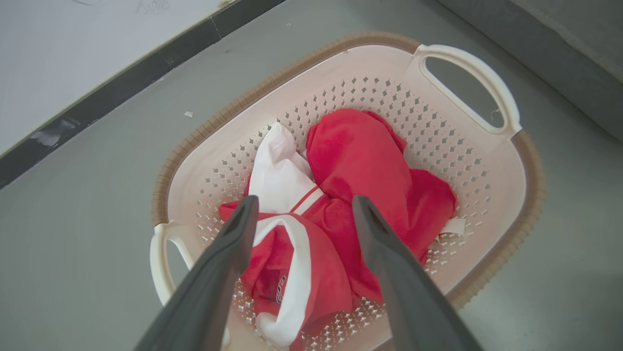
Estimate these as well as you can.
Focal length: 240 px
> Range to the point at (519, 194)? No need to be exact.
Around 7 in.
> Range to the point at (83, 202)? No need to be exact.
Around 14 in.
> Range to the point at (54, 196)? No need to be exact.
Around 15 in.
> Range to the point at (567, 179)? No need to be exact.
Around 13 in.
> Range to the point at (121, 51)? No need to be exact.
Around 14 in.
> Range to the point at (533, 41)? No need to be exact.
Around 11 in.
